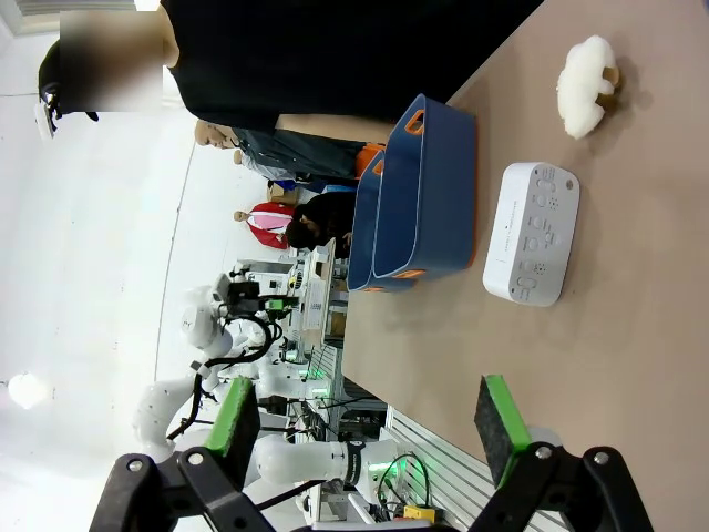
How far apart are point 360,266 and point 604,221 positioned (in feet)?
2.063

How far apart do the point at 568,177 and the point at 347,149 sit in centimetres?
190.8

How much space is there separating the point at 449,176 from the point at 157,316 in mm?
4537

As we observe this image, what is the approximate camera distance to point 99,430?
3785 mm

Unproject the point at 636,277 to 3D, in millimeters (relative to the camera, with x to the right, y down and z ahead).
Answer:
(231, 3, 275)

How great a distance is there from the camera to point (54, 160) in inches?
152.18

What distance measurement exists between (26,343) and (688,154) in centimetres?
533.5

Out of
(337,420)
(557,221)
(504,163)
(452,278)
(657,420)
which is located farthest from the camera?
(337,420)

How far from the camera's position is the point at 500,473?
10.1 centimetres

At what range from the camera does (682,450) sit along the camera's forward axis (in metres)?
0.197

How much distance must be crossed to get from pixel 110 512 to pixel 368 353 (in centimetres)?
94.6

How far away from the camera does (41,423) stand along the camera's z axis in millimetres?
3462

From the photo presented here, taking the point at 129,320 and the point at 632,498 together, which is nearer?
the point at 632,498

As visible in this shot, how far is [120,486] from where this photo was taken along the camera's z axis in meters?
0.079

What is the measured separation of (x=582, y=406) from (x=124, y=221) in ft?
16.365

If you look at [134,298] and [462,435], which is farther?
[134,298]

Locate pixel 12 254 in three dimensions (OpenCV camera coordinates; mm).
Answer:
(-4078, -228, 3532)

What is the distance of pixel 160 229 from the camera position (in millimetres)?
4451

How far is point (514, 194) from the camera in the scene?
35.3 centimetres

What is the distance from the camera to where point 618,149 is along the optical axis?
0.301m

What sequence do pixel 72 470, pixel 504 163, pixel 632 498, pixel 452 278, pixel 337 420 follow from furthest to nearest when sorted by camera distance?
1. pixel 72 470
2. pixel 337 420
3. pixel 452 278
4. pixel 504 163
5. pixel 632 498

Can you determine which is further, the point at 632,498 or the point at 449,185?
the point at 449,185

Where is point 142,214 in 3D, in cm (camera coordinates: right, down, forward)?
(-257.3, -71.3, 436.1)
